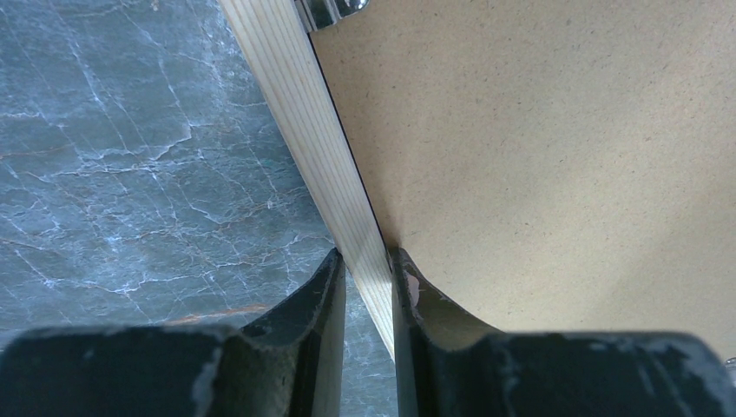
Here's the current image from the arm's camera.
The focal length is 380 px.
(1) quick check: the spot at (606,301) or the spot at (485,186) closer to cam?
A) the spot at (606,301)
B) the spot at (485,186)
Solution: B
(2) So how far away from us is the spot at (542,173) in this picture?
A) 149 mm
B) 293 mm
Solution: A
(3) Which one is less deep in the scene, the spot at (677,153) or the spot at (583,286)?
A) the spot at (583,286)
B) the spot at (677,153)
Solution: B
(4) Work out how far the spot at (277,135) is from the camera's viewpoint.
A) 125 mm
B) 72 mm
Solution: A
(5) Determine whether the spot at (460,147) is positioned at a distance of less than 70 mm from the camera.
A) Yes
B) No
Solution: B
